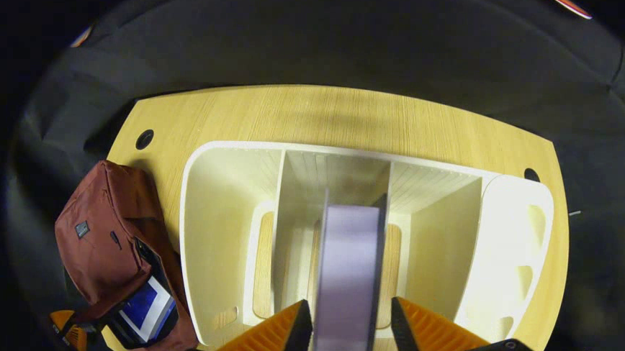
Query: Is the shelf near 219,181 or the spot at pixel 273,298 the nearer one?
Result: The spot at pixel 273,298.
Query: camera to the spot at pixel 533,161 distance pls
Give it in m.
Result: 0.331m.
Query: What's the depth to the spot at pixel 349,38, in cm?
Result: 23.7cm.
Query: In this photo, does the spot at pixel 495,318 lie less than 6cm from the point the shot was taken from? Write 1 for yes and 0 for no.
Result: 0
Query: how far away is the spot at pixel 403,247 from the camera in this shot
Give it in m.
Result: 0.296m.
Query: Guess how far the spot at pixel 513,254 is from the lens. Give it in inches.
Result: 5.3in.
